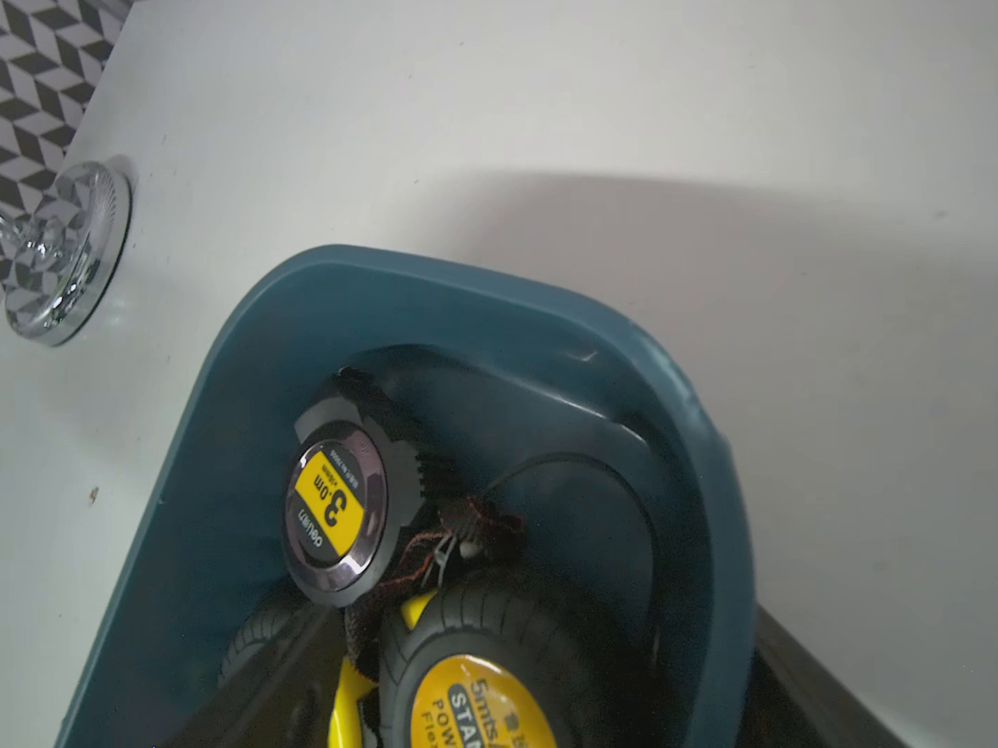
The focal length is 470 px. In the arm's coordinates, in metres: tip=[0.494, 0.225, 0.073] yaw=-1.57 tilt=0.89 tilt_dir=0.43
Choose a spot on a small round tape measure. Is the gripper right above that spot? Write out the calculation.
Small round tape measure: pixel (335, 505)
Spot straight below the gripper: (578, 576)
Offset right in the image ≈ -0.058 m
Offset up in the image ≈ 0.019 m
Image right, in the arm's axes = (cos(yaw), sin(yaw)) = (cos(-1.57), sin(-1.57)) = (0.001, -1.000)
Image up, in the arm's axes = (-sin(yaw), cos(yaw)) = (1.000, 0.001)
Move = offset right * image right + offset up * image up = -0.058 * (0.001, -1.000) + 0.019 * (1.000, 0.001) = (0.019, 0.058) m
Goal = tip + move = (0.494, 0.225) + (0.019, 0.058) = (0.513, 0.283) m
Length of the move = sqrt(0.019^2 + 0.058^2) = 0.061 m
Lined up (within 0.02 m)? 0.061 >= 0.02, so no
